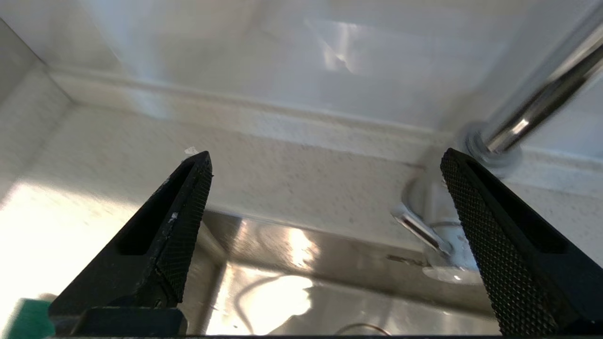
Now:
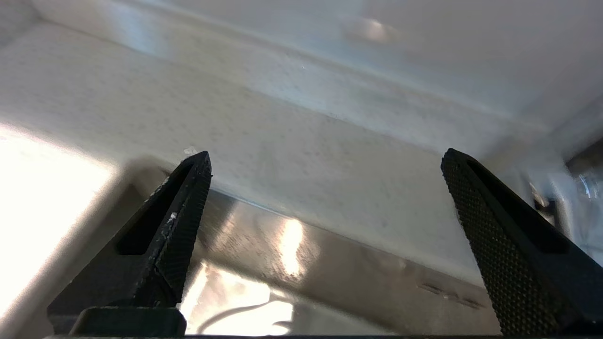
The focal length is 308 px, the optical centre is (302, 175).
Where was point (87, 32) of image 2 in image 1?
[110, 107]
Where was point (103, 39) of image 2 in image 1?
[123, 111]
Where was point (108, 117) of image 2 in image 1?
[143, 176]
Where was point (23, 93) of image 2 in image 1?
[78, 167]
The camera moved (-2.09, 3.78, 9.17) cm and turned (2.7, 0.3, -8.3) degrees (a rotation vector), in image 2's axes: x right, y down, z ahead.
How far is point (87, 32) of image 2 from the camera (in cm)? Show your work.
Match in image 1: (110, 107)
Lens distortion: small
With the camera's turn undone = (110, 107) rotated by (-2.7, -0.3, 8.3) degrees = (121, 95)
Disparity in y = 95 − 32 = 63 px
Pixels from centre = 95 − 175 = -80 px
Depth = (focal length × move down − pixels from centre × move ahead) ÷ disparity = (308 × 3.78 − (-80) × 9.17) ÷ 63 = (1164.24 − (-733.6)) ÷ 63 = 1897.84 ÷ 63 = 30.1 cm
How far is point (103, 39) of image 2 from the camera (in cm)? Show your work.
Match in image 1: (123, 111)
Lens distortion: small
With the camera's turn undone = (123, 111) rotated by (-2.7, -0.3, 8.3) degrees = (133, 101)
Disparity in y = 101 − 39 = 62 px
Pixels from centre = 101 − 175 = -74 px
Depth = (focal length × move down − pixels from centre × move ahead) ÷ disparity = (308 × 3.78 − (-74) × 9.17) ÷ 62 = (1164.24 − (-678.58)) ÷ 62 = 1842.82 ÷ 62 = 29.7 cm
